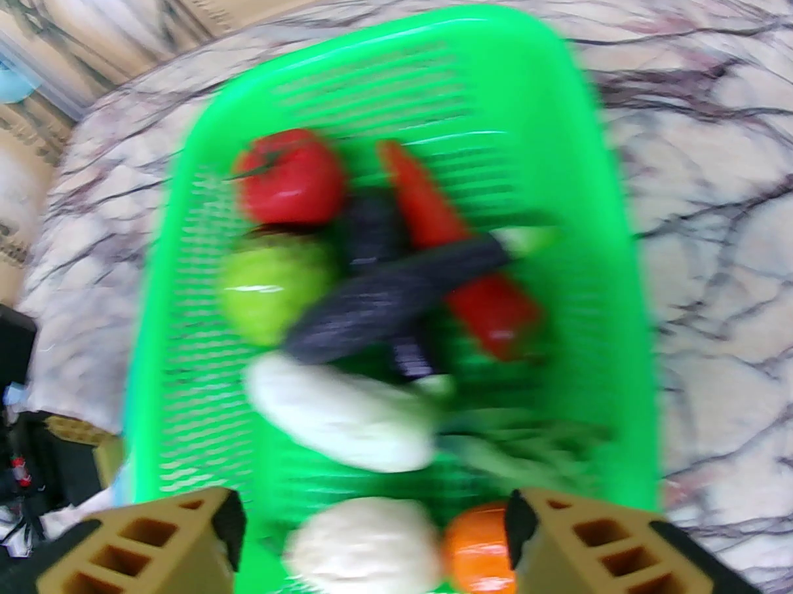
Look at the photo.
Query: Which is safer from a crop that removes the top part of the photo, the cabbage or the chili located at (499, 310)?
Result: the cabbage
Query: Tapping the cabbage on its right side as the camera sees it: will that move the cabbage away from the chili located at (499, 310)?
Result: yes
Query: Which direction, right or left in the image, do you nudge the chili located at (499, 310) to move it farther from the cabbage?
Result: right
